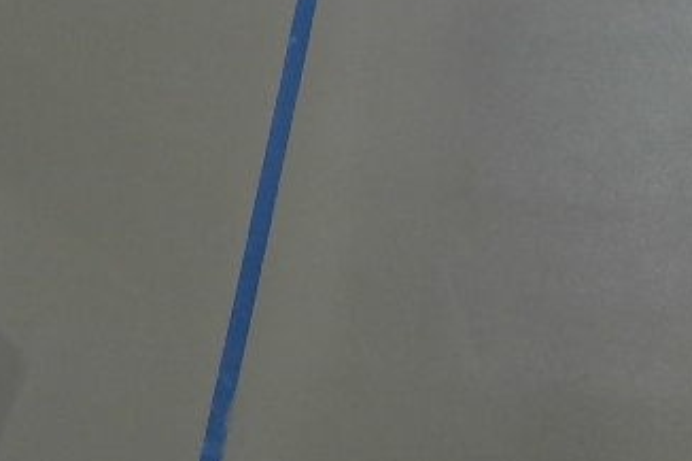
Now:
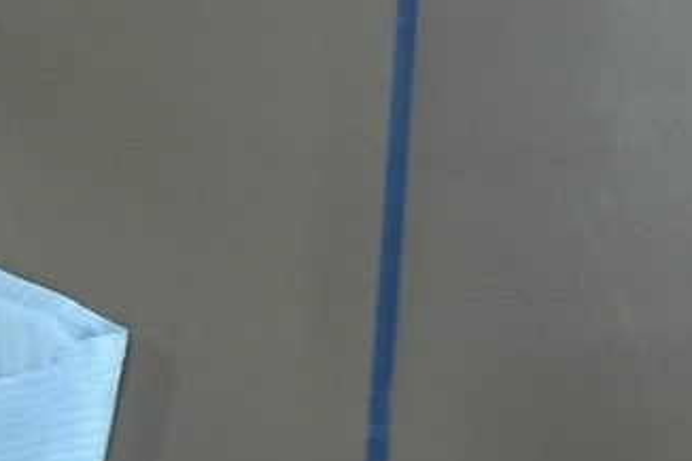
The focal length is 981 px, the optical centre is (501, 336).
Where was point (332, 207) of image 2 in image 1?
[198, 219]
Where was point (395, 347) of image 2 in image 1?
[241, 366]
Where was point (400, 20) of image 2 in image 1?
[291, 39]
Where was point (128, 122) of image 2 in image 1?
[11, 111]
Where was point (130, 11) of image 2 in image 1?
[29, 0]
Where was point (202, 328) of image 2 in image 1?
[55, 326]
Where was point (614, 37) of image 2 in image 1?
[497, 81]
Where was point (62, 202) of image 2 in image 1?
out of view
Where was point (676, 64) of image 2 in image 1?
[553, 116]
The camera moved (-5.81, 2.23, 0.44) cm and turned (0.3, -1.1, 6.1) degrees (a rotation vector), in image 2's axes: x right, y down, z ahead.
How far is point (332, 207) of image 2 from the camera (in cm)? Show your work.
In image 1: (198, 219)
Lens distortion: small
Without the rotation = (198, 219) rotated by (-0.3, 1.1, -6.1) degrees = (208, 257)
Shift in x = 208 − 332 = -124 px
Pixels from centre = 208 − 501 = -293 px
Depth = (focal length × move right − pixels from centre × move ahead) ÷ shift = (981 × (-5.81) − (-293) × 0.44) ÷ (-124) = (-5699.61 − (-128.92)) ÷ (-124) = -5570.69 ÷ (-124) = 44.9 cm
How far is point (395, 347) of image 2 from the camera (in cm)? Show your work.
In image 1: (241, 366)
Lens distortion: small
Without the rotation = (241, 366) rotated by (-0.3, 1.1, -6.1) degrees = (266, 397)
Shift in x = 266 − 395 = -129 px
Pixels from centre = 266 − 501 = -235 px
Depth = (focal length × move right − pixels from centre × move ahead) ÷ shift = (981 × (-5.81) − (-235) × 0.44) ÷ (-129) = (-5699.61 − (-103.4)) ÷ (-129) = -5596.21 ÷ (-129) = 43.4 cm
